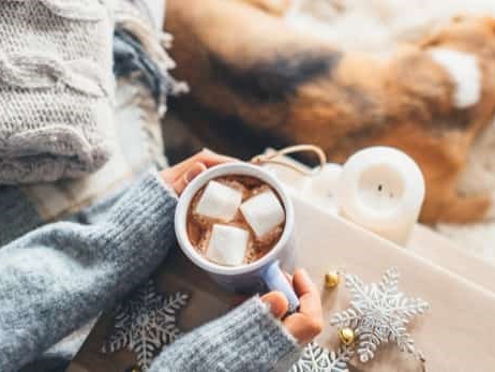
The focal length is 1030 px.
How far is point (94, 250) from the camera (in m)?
0.88
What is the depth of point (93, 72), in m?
0.93
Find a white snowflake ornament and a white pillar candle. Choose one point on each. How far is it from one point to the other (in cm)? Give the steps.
White snowflake ornament: at (378, 314), depth ≈ 84.0 cm
White pillar candle: at (381, 192), depth ≈ 91.3 cm
Gap in the image plane ≈ 10.0 cm
Depth gap = 91.3 − 84.0 = 7.3 cm
Distance = √(gap in the image plane² + depth gap²) = √(10.0² + 7.3²) = 12.4 cm
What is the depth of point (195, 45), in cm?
117.5
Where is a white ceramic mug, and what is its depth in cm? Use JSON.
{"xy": [255, 269], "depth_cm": 78.7}
